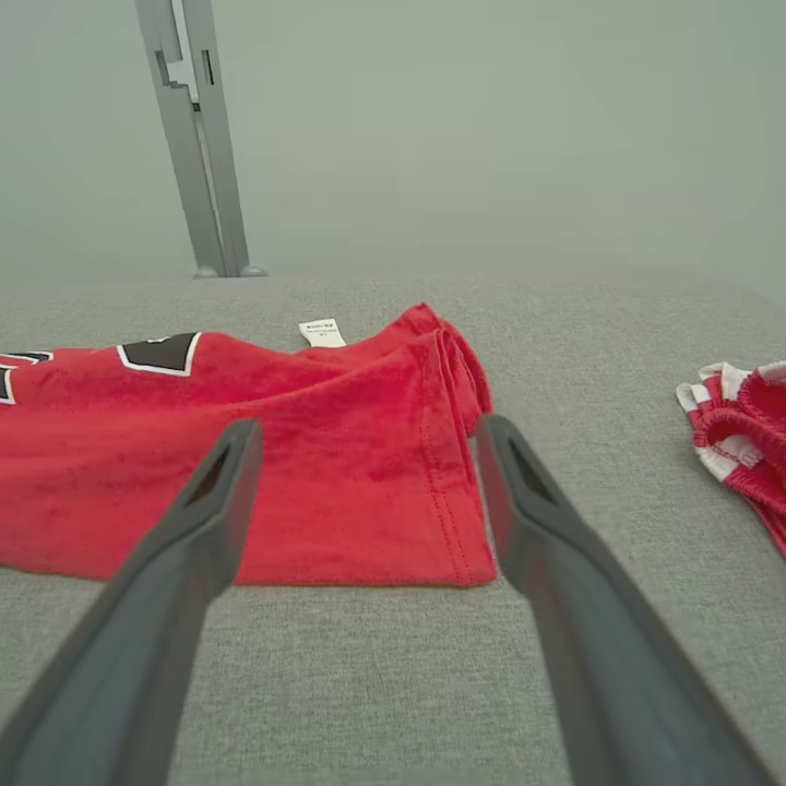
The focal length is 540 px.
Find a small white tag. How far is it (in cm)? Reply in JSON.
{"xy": [322, 331], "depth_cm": 37.1}
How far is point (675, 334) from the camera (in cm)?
36.8
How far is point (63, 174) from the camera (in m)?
0.681
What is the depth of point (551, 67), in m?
0.605
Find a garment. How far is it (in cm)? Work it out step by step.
Pixel: (2, 456)
Edges: (65, 349), (73, 574)
Apparent span = √((73 − 65)² + (574 − 349)²) = 225 px
Actual span ≈ 10.9 cm
Distance = focal length × actual span / apparent span = 540 × 10.9 / 225 = 26.2 cm
